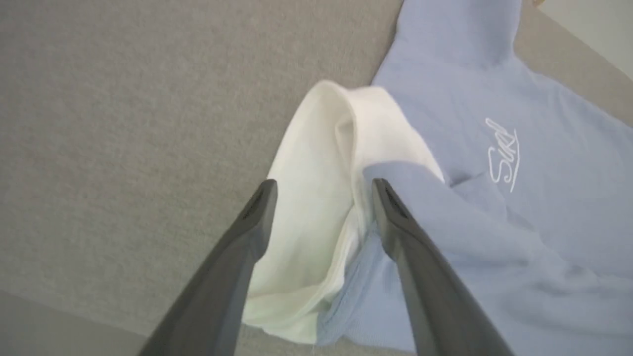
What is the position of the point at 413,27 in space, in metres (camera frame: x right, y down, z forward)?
(0.090, -0.129, 0.217)

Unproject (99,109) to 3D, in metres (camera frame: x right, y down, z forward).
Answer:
(-0.137, -0.038, 0.148)

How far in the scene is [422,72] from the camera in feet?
0.675

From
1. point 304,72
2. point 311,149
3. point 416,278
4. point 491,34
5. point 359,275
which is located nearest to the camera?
point 416,278

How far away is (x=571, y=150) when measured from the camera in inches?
9.24

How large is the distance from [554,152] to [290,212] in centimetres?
26.6

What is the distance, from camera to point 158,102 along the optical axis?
0.512 feet

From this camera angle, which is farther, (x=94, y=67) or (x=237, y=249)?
(x=94, y=67)

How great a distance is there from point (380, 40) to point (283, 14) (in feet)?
0.270

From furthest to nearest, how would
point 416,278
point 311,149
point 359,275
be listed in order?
point 311,149, point 359,275, point 416,278

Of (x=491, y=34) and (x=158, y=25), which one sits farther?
(x=491, y=34)

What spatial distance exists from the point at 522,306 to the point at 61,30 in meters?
0.388

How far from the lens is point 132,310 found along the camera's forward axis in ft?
0.459

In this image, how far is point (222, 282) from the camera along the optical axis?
6.4 centimetres

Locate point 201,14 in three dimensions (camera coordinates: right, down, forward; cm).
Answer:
(-8.4, -11.5, 17.5)

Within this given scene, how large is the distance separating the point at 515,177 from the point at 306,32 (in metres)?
0.217

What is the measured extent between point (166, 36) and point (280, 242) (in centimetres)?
16.2

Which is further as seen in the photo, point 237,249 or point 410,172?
point 410,172

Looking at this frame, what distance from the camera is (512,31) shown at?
0.233 metres

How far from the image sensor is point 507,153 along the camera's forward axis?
20.9cm

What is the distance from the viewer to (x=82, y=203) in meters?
0.139

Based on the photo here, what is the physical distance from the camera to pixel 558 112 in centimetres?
24.3

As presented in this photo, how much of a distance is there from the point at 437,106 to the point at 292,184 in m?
0.142
